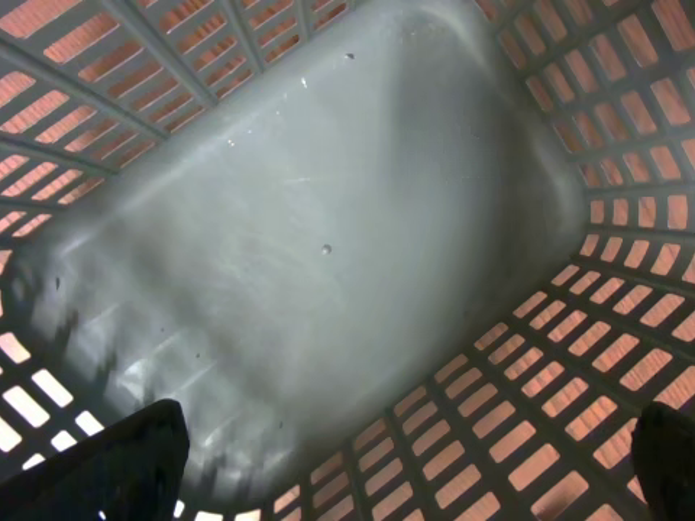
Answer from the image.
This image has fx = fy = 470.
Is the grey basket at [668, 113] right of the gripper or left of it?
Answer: Right
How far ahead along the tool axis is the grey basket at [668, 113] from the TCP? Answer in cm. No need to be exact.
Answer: Approx. 20 centimeters
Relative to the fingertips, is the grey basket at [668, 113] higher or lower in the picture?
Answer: Higher
